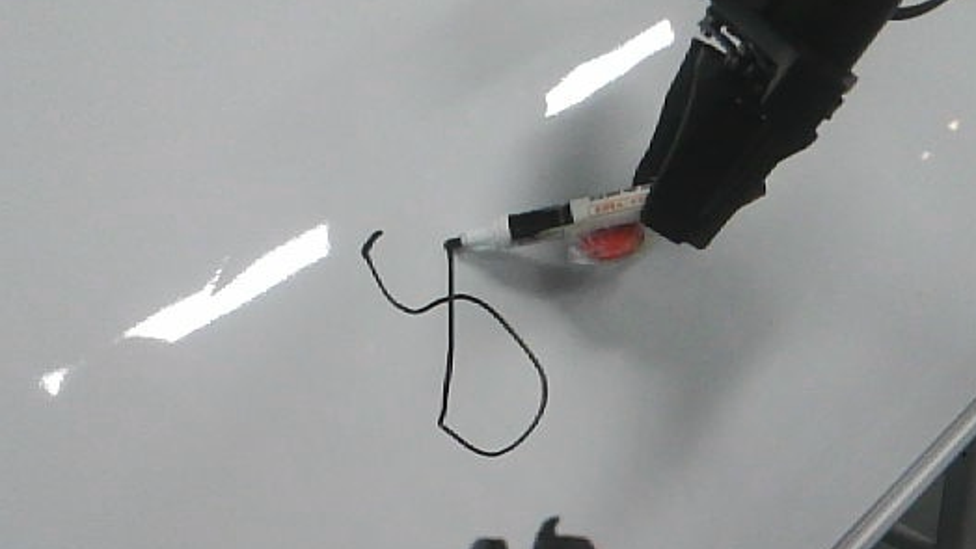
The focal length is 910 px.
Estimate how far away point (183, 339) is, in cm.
35.6
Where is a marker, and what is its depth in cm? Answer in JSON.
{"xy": [595, 213], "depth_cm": 39.0}
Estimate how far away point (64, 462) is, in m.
0.333
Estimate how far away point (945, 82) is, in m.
0.562
